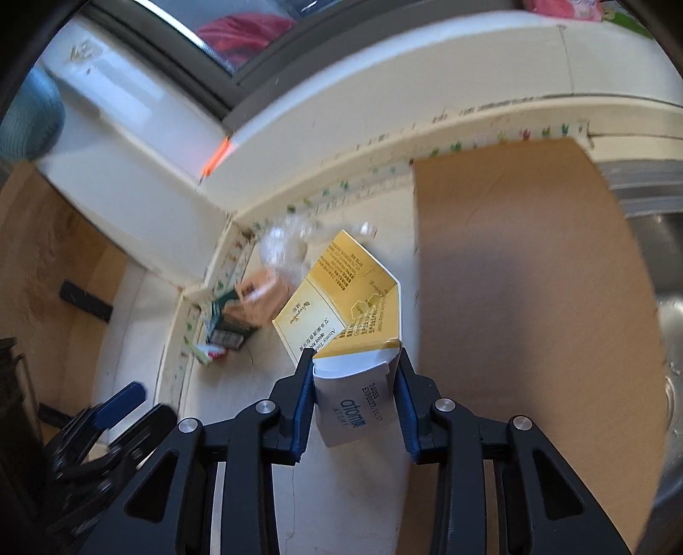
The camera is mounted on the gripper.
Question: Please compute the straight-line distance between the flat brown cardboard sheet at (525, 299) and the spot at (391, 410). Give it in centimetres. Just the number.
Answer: 10

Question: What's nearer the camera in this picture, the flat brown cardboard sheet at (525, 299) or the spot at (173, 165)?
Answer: flat brown cardboard sheet at (525, 299)

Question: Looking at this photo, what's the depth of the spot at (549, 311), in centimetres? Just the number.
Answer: 12

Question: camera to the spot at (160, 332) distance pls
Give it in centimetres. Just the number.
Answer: 33

